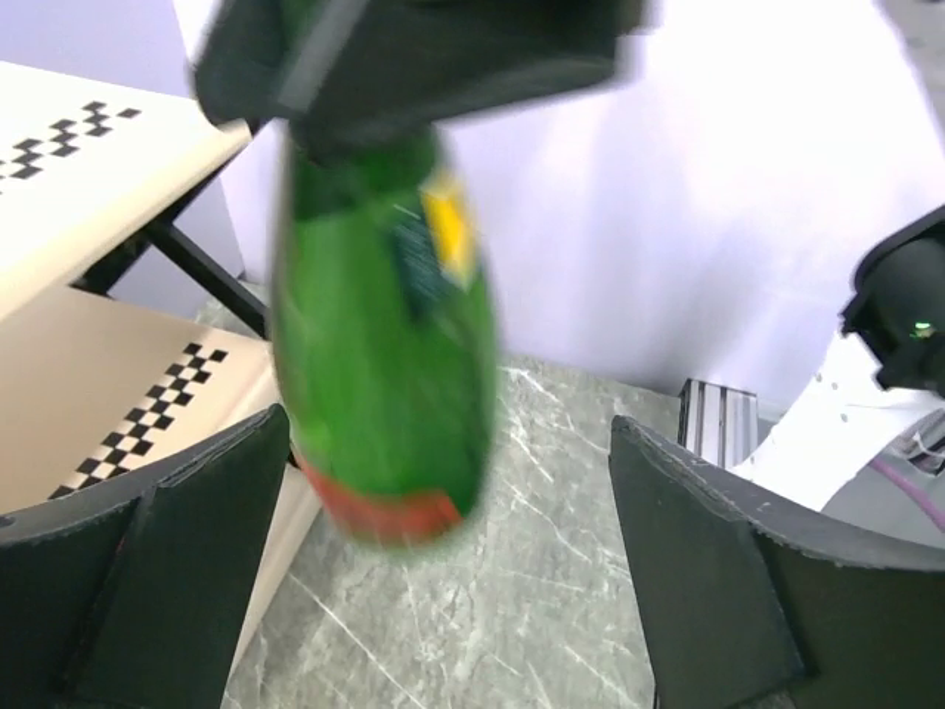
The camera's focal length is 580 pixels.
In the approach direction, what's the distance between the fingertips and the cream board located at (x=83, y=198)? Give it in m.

Around 0.145 meters

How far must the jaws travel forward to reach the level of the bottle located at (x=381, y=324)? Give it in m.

Around 0.016 meters

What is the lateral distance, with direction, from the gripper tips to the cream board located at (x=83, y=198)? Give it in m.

0.178 meters to the left

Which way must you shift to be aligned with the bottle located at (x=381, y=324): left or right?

Left

